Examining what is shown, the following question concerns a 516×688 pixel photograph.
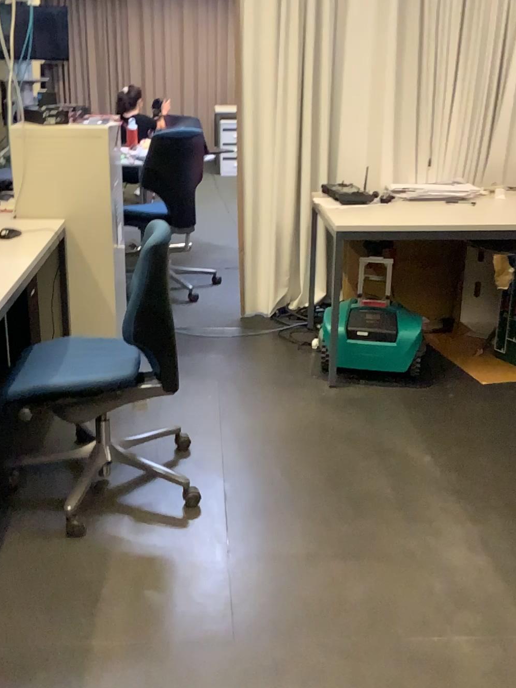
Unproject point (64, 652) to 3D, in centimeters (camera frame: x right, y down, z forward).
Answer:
(-48, 77, 208)

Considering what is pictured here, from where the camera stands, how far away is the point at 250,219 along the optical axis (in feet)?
14.2

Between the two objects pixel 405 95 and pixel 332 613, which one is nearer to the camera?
pixel 332 613

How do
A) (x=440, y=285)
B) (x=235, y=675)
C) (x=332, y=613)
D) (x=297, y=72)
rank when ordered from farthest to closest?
(x=440, y=285) → (x=297, y=72) → (x=332, y=613) → (x=235, y=675)

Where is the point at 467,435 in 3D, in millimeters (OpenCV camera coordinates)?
(808, 353, 3258)

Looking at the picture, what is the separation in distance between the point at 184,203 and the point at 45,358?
2.13m

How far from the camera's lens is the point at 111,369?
263 centimetres

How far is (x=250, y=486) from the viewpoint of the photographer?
2.85 m

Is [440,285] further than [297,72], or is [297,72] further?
[440,285]

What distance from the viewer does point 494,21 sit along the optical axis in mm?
4075

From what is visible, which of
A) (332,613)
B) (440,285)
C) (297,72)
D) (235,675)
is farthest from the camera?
(440,285)

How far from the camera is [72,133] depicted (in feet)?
11.0

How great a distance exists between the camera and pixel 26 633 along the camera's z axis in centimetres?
214

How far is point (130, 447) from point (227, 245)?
202 centimetres

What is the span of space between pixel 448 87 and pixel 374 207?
879 millimetres

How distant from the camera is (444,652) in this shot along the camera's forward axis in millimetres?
2126

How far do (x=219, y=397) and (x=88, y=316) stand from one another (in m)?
0.69

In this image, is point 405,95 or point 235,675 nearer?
point 235,675

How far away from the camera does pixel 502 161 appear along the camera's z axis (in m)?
4.34

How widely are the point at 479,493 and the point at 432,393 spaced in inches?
33.7

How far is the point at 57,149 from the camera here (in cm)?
341

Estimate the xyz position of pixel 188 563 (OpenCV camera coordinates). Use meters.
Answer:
(-0.20, 0.64, 2.44)

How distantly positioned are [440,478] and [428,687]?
3.33 ft
